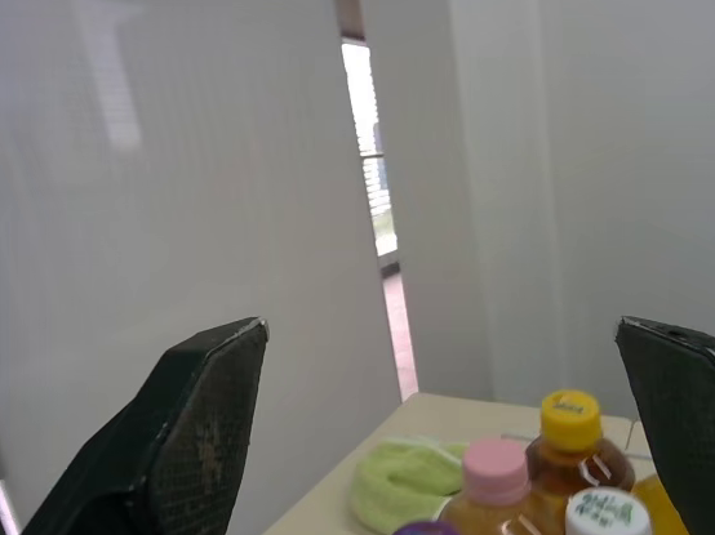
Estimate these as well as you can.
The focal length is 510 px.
Q1. Calculate the distance from the green cloth at 407,477 to the pink cap at 496,480.
A1. 37.8 cm

Q2. Before I do anything, I need to know how wide the pink cap is.
A2. 2.8 cm

Q3. Guess how far the green cloth is from the lens.
A3. 57.6 cm

